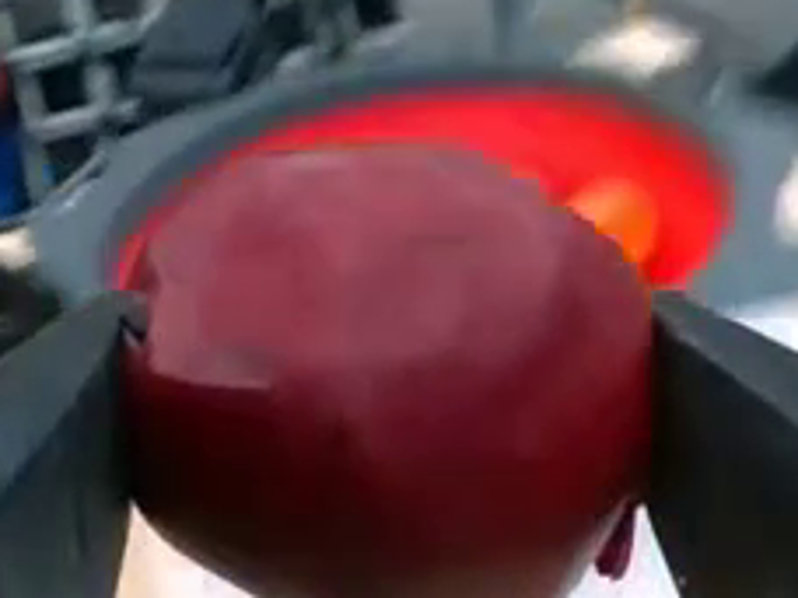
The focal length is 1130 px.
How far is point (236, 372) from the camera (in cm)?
9.0
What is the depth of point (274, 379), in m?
0.09
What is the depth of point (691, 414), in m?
0.09
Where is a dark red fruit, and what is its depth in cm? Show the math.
Location: (386, 365)
Edge pixels: (131, 395), (649, 395)
Size in the image = 649 − 131 = 518 px
Physical size ≈ 4.3 cm
Distance = focal length × physical size ÷ size in the image = 1130 × 4.3 ÷ 518 = 9.4 cm
